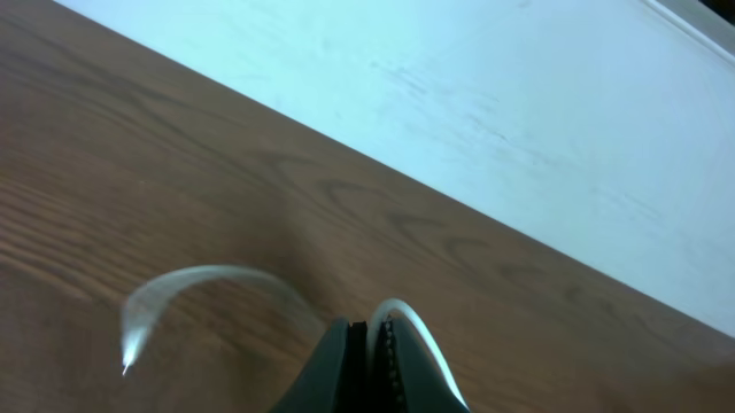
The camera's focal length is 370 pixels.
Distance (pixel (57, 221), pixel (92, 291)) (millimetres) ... 79
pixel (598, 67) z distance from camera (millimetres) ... 451
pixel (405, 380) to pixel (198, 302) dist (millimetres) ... 343
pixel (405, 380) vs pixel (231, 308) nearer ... pixel (405, 380)
